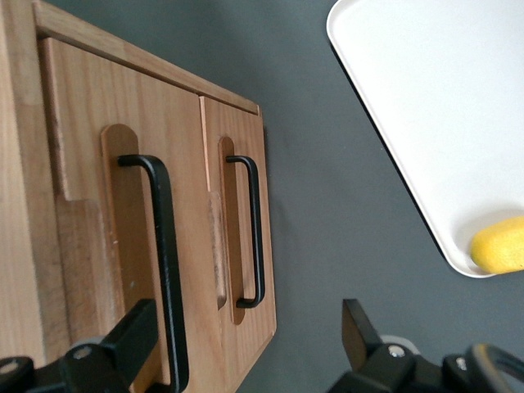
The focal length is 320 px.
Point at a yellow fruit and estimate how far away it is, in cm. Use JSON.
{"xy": [497, 246], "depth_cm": 33.3}
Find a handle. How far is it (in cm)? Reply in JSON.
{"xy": [155, 168], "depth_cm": 20.0}
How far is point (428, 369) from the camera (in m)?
0.094
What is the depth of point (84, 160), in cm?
18.5
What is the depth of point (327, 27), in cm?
40.7
